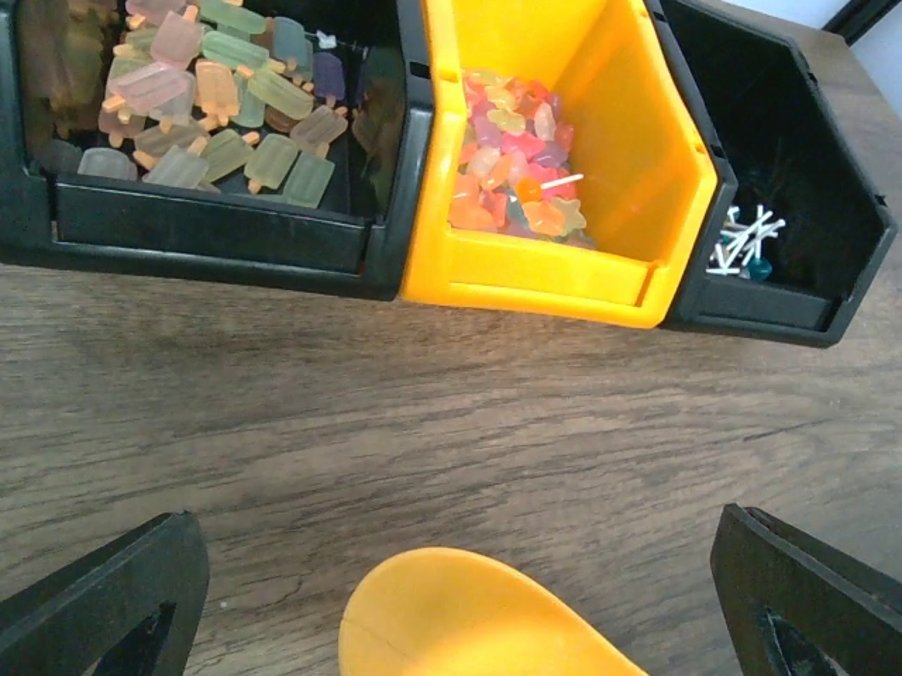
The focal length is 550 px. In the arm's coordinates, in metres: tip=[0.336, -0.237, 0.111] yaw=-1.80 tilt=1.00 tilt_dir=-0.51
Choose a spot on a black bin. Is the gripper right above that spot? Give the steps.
Black bin: pixel (781, 141)
Where the gripper would land: (338, 593)
Offset right in the image ≈ 0.224 m
Offset up in the image ≈ 0.244 m
Image right, in the arm's axes = (cos(yaw), sin(yaw)) = (cos(-1.80), sin(-1.80)) = (-0.227, -0.974)
Image up, in the arm's axes = (-sin(yaw), cos(yaw)) = (0.974, -0.227)
Move = offset right × image right + offset up × image up = 0.224 × (-0.227, -0.974) + 0.244 × (0.974, -0.227) = (0.187, -0.274) m
Goal = tip + move = (0.336, -0.237) + (0.187, -0.274) = (0.523, -0.511) m
Distance to move = √(0.187² + (-0.274)²) = 0.332 m
Lined up (within 0.02 m)? 0.332 ≥ 0.02, so no
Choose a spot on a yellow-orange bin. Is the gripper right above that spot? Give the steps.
Yellow-orange bin: pixel (594, 49)
Where the gripper would land: (338, 593)
Offset right in the image ≈ 0.098 m
Offset up in the image ≈ 0.262 m
Image right, in the arm's axes = (cos(yaw), sin(yaw)) = (cos(-1.80), sin(-1.80)) = (-0.227, -0.974)
Image up, in the arm's axes = (-sin(yaw), cos(yaw)) = (0.974, -0.227)
Move = offset right × image right + offset up × image up = 0.098 × (-0.227, -0.974) + 0.262 × (0.974, -0.227) = (0.233, -0.155) m
Goal = tip + move = (0.336, -0.237) + (0.233, -0.155) = (0.569, -0.392) m
Distance to move = √(0.233² + (-0.155)²) = 0.280 m
Lined up (within 0.02 m)? 0.280 ≥ 0.02, so no
